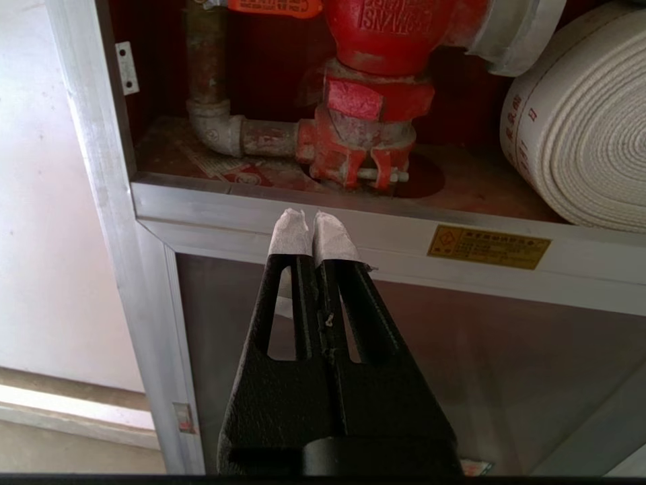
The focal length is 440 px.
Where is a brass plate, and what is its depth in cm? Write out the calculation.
Pixel: (489, 246)
Edge pixels: (432, 239), (543, 255)
Apparent size = sqrt((543 - 432)^2 + (255 - 239)^2) = 112 px
Physical size: about 9.4 cm
Distance from the camera = focal length * physical size / apparent size = 440 * 9.4 / 112 = 36.9 cm
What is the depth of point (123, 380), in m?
1.05
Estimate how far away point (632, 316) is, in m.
0.40
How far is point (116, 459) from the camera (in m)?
1.15
